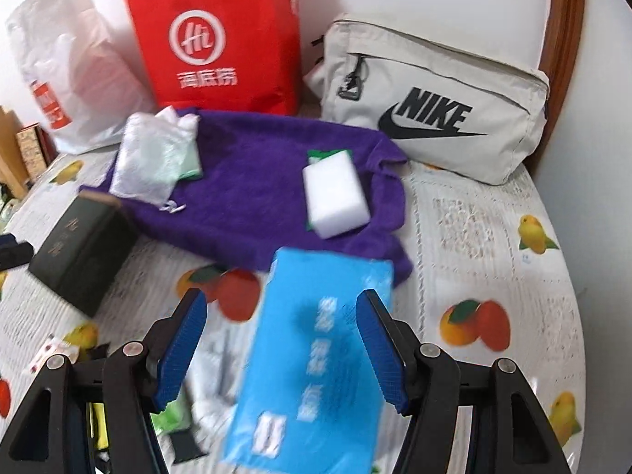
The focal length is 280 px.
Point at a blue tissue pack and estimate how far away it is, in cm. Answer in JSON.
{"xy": [313, 349], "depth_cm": 15.7}
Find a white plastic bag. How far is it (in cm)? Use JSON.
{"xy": [64, 61], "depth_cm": 27.5}
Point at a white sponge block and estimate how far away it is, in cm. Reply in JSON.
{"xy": [337, 200], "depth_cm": 24.9}
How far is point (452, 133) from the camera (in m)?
0.293
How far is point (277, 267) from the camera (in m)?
0.200
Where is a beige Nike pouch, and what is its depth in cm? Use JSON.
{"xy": [435, 102], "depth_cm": 28.4}
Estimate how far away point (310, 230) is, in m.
0.283
